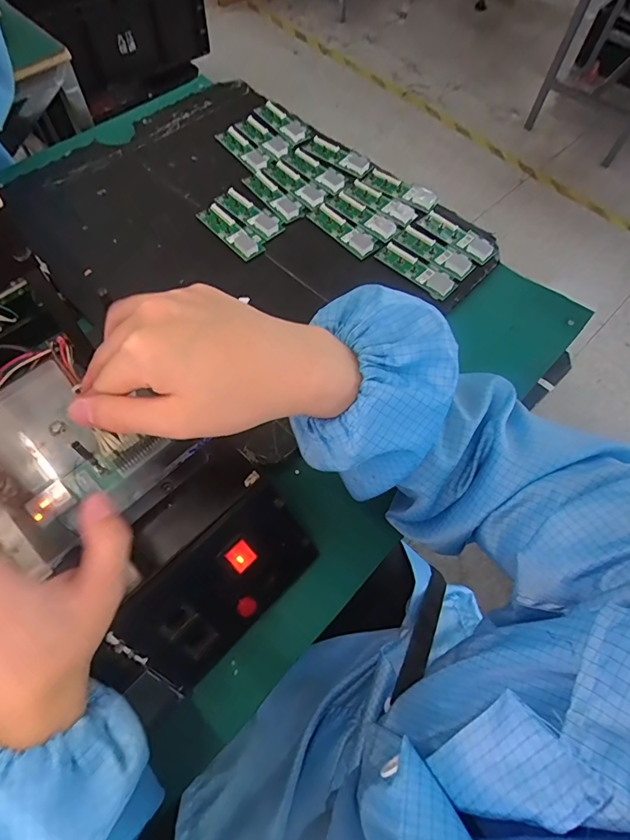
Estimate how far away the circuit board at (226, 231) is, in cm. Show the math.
Edge pixels: (203, 210), (258, 255)
Actual span: about 8.7 cm
Apparent span = sqrt((258 - 203)^2 + (255 - 210)^2) = 71 px
Focal length: about 450 px
Distance = focal length * actual span / apparent span = 450 * 8.7 / 71 = 55.1 cm
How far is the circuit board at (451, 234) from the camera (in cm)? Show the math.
Edge pixels: (424, 216), (492, 256)
Actual span: about 9.7 cm
Apparent span = sqrt((492 - 424)^2 + (256 - 216)^2) = 79 px
Distance = focal length * actual span / apparent span = 450 * 9.7 / 79 = 55.3 cm
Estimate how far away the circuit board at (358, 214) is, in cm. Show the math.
Edge pixels: (334, 196), (392, 236)
Actual span: about 8.9 cm
Apparent span = sqrt((392 - 334)^2 + (236 - 196)^2) = 70 px
Distance = focal length * actual span / apparent span = 450 * 8.9 / 70 = 57.2 cm
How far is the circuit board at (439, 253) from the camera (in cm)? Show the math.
Edge pixels: (399, 231), (470, 272)
Actual span: about 9.9 cm
Apparent span = sqrt((470 - 399)^2 + (272 - 231)^2) = 82 px
Distance = focal length * actual span / apparent span = 450 * 9.9 / 82 = 54.3 cm
